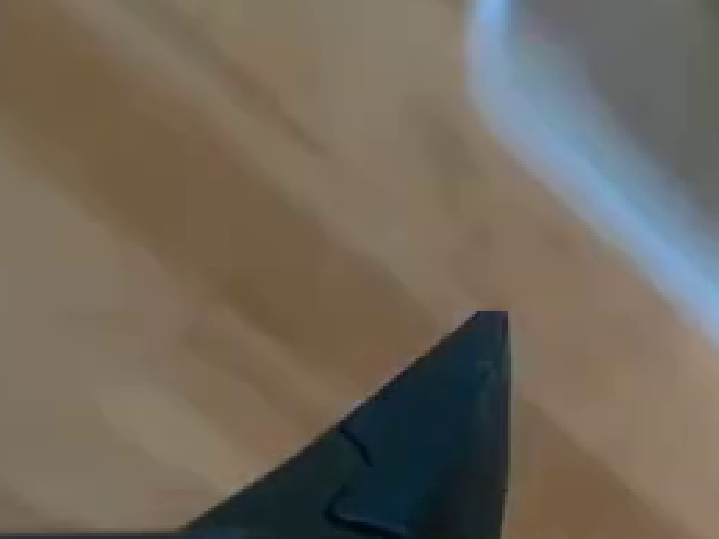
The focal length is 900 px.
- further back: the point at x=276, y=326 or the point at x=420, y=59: the point at x=276, y=326
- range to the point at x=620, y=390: 24.3cm
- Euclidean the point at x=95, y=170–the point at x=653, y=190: 12.9cm
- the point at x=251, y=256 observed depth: 22.5cm
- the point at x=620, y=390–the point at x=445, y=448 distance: 18.4cm
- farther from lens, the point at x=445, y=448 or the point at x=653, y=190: the point at x=653, y=190
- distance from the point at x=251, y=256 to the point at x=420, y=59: 6.3cm
